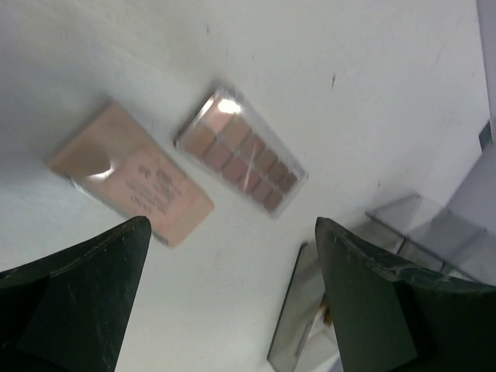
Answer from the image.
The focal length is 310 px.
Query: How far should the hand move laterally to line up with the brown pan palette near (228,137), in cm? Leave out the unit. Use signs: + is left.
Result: 0.5
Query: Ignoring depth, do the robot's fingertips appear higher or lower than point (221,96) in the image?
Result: lower
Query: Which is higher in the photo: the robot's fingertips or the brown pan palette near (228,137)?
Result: the brown pan palette near (228,137)
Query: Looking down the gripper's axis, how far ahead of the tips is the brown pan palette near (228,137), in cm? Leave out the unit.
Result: 7.9
